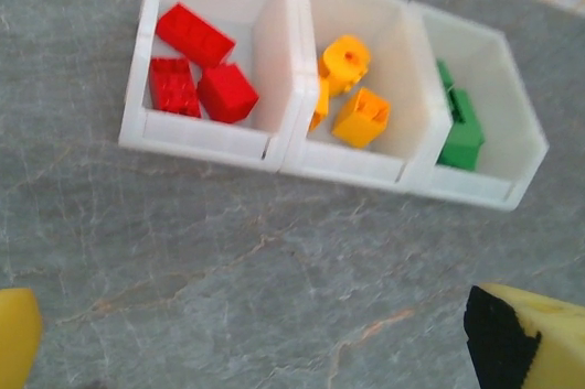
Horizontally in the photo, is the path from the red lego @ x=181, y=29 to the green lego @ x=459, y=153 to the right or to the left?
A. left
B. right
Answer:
B. right
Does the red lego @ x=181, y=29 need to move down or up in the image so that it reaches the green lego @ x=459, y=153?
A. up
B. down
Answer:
B. down
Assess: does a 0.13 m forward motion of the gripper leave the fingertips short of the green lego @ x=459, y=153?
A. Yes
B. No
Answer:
A. Yes
